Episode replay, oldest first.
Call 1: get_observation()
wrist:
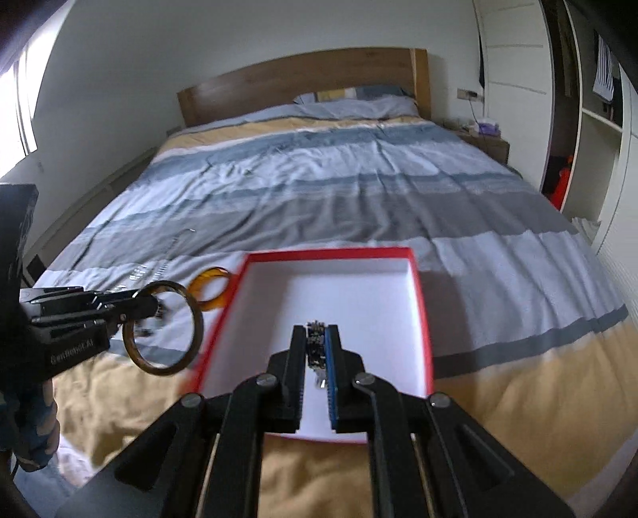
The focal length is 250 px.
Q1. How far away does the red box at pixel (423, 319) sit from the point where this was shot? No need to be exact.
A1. 202 millimetres

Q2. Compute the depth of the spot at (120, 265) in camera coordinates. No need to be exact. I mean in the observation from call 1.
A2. 424 millimetres

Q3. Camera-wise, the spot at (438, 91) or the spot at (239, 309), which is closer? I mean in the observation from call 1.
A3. the spot at (239, 309)

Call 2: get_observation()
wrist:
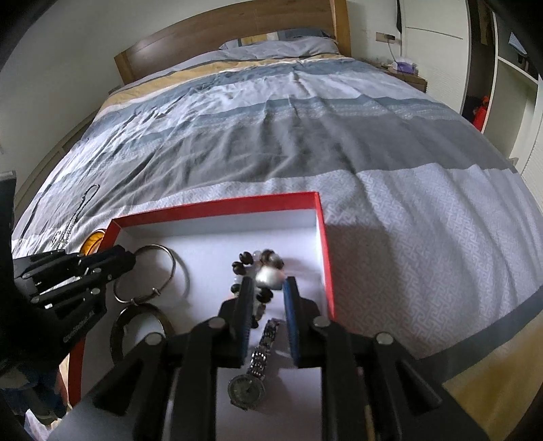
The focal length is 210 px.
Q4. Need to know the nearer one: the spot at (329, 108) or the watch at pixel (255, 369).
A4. the watch at pixel (255, 369)

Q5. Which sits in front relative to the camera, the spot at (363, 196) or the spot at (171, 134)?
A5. the spot at (363, 196)

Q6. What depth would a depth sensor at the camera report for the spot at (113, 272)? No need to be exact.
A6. 135 millimetres

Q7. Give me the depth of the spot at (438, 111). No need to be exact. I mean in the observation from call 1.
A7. 1354 millimetres

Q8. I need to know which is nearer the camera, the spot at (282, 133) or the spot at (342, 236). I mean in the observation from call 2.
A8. the spot at (342, 236)

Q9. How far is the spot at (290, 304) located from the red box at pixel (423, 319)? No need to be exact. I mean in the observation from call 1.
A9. 154 millimetres

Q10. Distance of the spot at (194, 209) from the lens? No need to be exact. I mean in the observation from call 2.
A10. 160 millimetres

